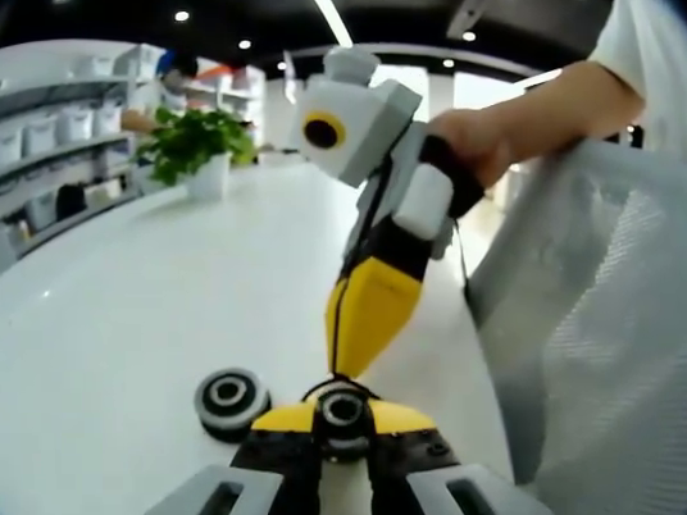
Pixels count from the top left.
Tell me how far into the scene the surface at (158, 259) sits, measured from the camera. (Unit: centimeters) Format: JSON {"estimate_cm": 33.6}
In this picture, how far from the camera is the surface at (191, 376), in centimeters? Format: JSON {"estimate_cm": 15.2}
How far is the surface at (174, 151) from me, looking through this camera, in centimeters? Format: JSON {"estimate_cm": 60.3}
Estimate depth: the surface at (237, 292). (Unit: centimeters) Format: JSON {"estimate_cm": 25.4}
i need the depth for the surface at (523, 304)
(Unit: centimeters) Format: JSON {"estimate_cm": 19.6}
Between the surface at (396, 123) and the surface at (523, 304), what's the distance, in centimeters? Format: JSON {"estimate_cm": 17.8}
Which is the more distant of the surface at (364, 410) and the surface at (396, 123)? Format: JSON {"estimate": "surface at (396, 123)"}
